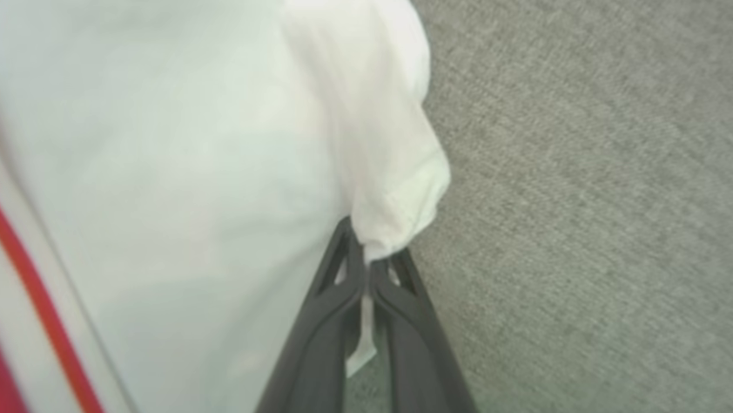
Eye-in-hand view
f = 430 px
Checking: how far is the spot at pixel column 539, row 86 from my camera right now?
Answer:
Roughly 10.0 centimeters from the viewpoint.
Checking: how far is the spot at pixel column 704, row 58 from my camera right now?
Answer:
Roughly 10.4 centimeters from the viewpoint.
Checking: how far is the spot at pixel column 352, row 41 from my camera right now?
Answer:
Roughly 9.7 centimeters from the viewpoint.
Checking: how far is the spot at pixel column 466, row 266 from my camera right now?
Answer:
Roughly 10.0 centimeters from the viewpoint.
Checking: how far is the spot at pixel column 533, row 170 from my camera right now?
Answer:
Roughly 10.1 centimeters from the viewpoint.
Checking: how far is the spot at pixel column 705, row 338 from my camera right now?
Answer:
Roughly 10.5 centimeters from the viewpoint.
